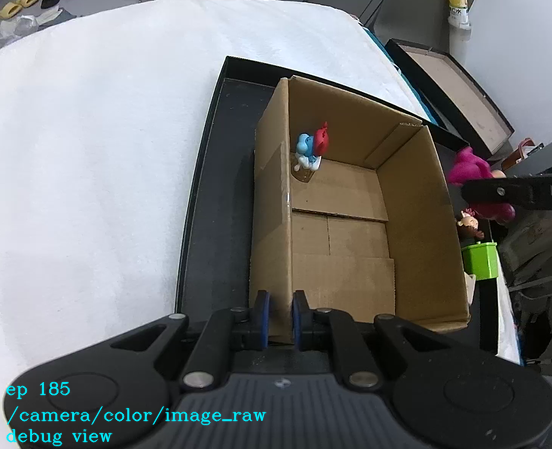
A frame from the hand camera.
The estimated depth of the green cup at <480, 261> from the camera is 308 mm.
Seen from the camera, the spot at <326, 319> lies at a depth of 96 mm.
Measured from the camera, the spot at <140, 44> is 299 mm away.
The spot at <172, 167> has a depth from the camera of 257 mm.
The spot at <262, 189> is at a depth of 201 mm.
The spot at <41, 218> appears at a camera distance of 197 mm.
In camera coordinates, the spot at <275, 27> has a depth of 394 mm.
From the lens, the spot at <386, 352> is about 74 mm away.
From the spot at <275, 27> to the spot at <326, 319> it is 472 mm.
